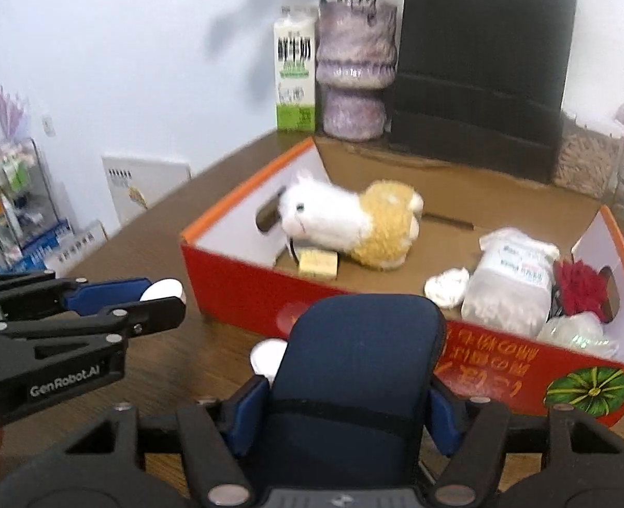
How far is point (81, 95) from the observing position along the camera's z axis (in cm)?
106.7

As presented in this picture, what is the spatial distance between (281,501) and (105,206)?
4.945 ft

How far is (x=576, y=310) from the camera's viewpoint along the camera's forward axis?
22.9 cm

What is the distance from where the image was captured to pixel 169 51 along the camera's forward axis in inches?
32.90

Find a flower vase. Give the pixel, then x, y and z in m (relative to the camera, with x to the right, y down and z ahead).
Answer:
[354, 71], at (0.061, -0.290, 0.561)

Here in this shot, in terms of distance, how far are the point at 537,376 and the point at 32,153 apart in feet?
6.140

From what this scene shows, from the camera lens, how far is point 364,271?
1.120 feet

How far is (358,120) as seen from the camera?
2.037 ft

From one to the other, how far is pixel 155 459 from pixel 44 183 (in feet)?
5.759

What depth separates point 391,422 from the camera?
0.105 metres

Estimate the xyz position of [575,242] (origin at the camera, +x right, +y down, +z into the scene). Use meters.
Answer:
(0.283, -0.019, 0.348)

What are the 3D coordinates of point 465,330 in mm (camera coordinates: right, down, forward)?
(82, 41, 194)

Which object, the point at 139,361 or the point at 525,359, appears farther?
the point at 139,361

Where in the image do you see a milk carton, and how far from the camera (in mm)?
(295, 77), 635 mm

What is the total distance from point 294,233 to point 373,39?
395 millimetres

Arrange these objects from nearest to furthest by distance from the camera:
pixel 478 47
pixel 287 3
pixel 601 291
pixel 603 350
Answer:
pixel 603 350 → pixel 601 291 → pixel 478 47 → pixel 287 3

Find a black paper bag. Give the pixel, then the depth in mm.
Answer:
(483, 71), 480 mm

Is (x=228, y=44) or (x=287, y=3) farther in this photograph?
(x=228, y=44)

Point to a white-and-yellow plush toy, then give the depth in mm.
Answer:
[348, 222], 314 mm

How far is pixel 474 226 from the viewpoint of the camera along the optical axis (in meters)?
0.397

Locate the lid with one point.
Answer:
(165,290)

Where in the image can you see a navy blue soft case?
(358, 346)

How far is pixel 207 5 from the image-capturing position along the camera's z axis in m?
0.724
